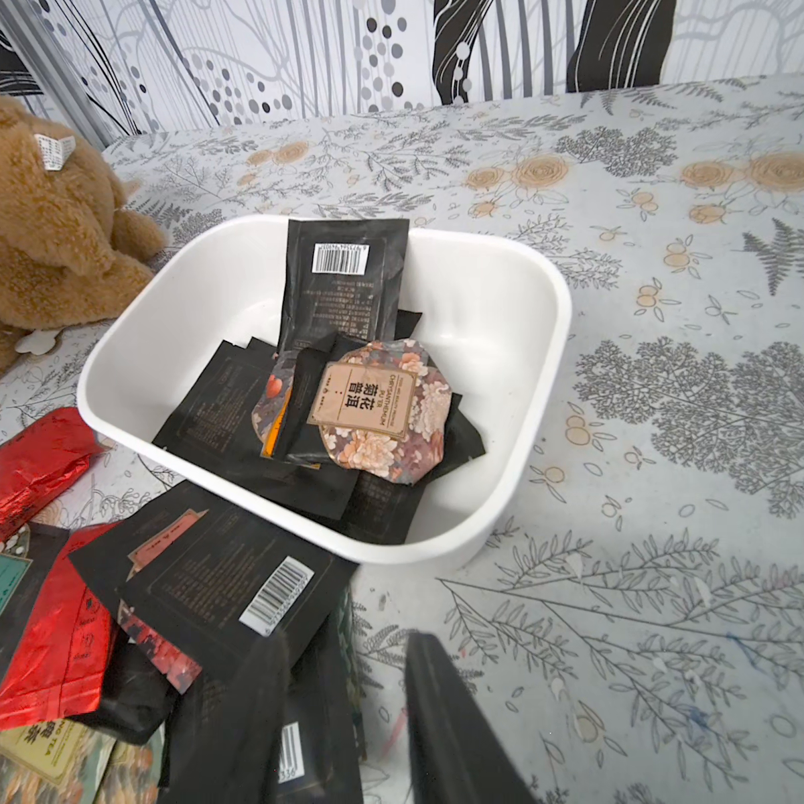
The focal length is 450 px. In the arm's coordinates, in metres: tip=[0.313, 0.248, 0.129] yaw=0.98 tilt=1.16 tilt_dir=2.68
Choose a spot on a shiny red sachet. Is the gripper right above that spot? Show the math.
Shiny red sachet: at (32, 467)
Going straight down, the gripper lands at: (423, 724)
Gap right in the picture: about -0.232 m
Gap up in the picture: about 0.127 m
Picture right, in the arm's axes = (cos(yaw), sin(yaw)) = (cos(0.98), sin(0.98)) = (0.557, 0.830)
Picture up, in the arm's axes = (-sin(yaw), cos(yaw)) = (-0.830, 0.557)
Move = gap right * picture right + gap up * picture up = -0.232 * (0.557, 0.830) + 0.127 * (-0.830, 0.557) = (-0.235, -0.122) m
New position = tip + move = (0.313, 0.248) + (-0.235, -0.122) = (0.078, 0.126) m
Distance to move = sqrt((-0.235)^2 + (-0.122)^2) = 0.265 m
Lined up (within 0.02 m)? 0.265 >= 0.02, so no
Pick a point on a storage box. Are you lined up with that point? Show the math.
Storage box: at (488, 294)
Going straight down, the gripper lands at: (423, 724)
Gap right in the picture: about 0.058 m
Gap up in the picture: about 0.176 m
Picture right, in the arm's axes = (cos(yaw), sin(yaw)) = (cos(0.98), sin(0.98)) = (0.557, 0.830)
Picture up, in the arm's axes = (-sin(yaw), cos(yaw)) = (-0.830, 0.557)
Move = gap right * picture right + gap up * picture up = 0.058 * (0.557, 0.830) + 0.176 * (-0.830, 0.557) = (-0.114, 0.146) m
New position = tip + move = (0.313, 0.248) + (-0.114, 0.146) = (0.199, 0.394) m
Distance to move = sqrt((-0.114)^2 + 0.146^2) = 0.185 m
Lined up (within 0.02 m)? 0.185 >= 0.02, so no
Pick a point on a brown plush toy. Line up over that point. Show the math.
Brown plush toy: at (36, 258)
Going straight down, the gripper lands at: (423, 724)
Gap right in the picture: about -0.256 m
Gap up in the picture: about 0.271 m
Picture right, in the arm's axes = (cos(yaw), sin(yaw)) = (cos(0.98), sin(0.98)) = (0.557, 0.830)
Picture up, in the arm's axes = (-sin(yaw), cos(yaw)) = (-0.830, 0.557)
Move = gap right * picture right + gap up * picture up = -0.256 * (0.557, 0.830) + 0.271 * (-0.830, 0.557) = (-0.368, -0.062) m
New position = tip + move = (0.313, 0.248) + (-0.368, -0.062) = (-0.055, 0.186) m
Distance to move = sqrt((-0.368)^2 + (-0.062)^2) = 0.373 m
Lined up already (within 0.02 m)? 0.373 >= 0.02, so no
